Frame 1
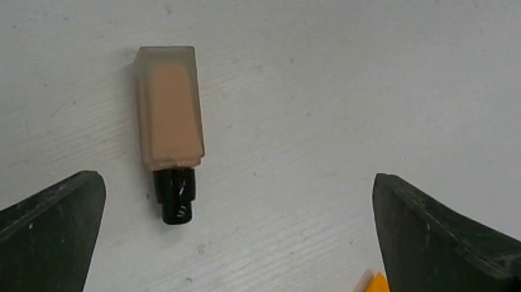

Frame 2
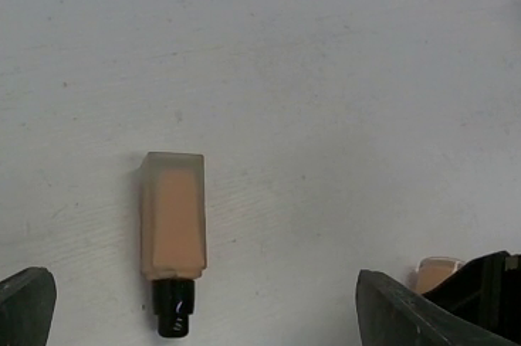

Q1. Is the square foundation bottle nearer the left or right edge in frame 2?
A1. left

